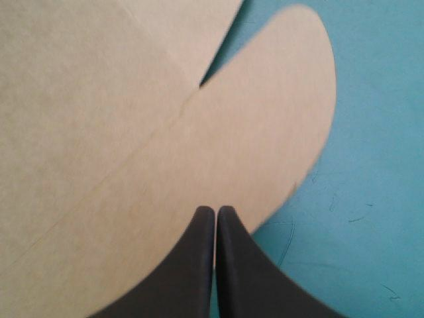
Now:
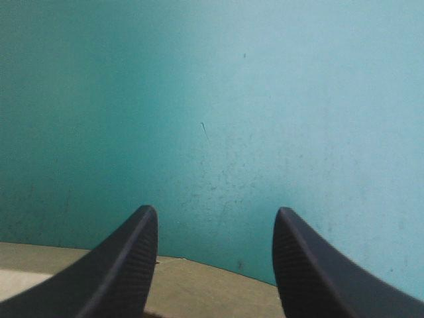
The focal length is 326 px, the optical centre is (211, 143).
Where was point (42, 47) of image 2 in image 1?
out of view
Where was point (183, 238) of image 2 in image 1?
out of view
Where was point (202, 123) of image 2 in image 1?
out of view
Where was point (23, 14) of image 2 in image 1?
out of view
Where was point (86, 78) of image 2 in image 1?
out of view
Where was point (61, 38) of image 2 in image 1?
out of view
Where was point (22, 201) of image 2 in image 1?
out of view
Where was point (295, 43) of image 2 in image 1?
out of view
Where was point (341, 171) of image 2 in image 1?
out of view
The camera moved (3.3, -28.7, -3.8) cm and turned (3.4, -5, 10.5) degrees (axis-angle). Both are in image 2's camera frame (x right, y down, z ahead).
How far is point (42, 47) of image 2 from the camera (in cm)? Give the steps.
Same point in image 1: out of view, so can't triangulate
Estimated depth: about 40.6 cm
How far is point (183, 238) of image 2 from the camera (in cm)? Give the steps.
Same point in image 1: out of view, so can't triangulate
Estimated depth: about 32.9 cm
